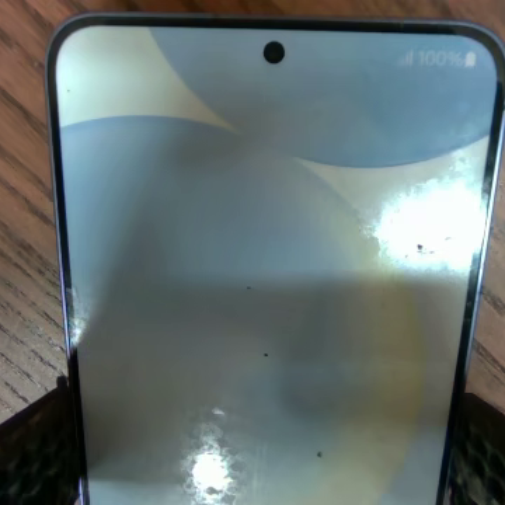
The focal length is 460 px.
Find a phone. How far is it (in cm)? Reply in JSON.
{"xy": [277, 145], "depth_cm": 7.5}
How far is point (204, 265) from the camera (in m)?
0.080
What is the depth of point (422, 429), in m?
0.089
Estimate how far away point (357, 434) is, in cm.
8.9
